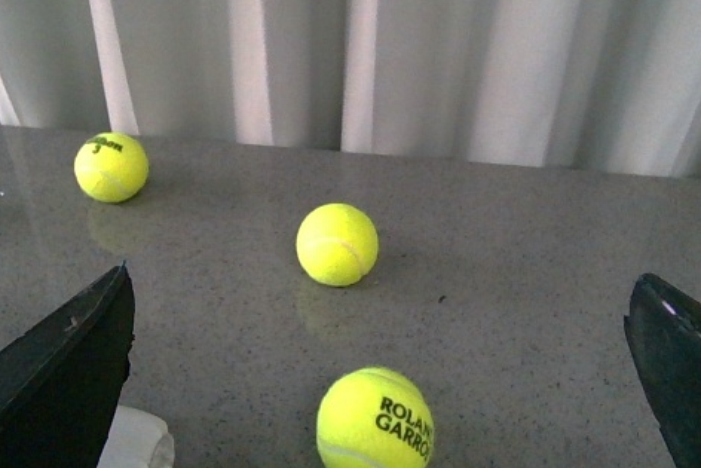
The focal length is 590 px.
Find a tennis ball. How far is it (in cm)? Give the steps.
Location: (373, 425)
Endpoints: (321, 458), (427, 405)
Apparent span = √((427 − 321)² + (458 − 405)²) = 119 px
Real span ≈ 6.5 cm
Depth = focal length × real span / apparent span = 590 × 6.5 / 119 = 32.2 cm
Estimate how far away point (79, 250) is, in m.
0.524
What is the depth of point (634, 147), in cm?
67.5
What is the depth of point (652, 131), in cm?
65.4
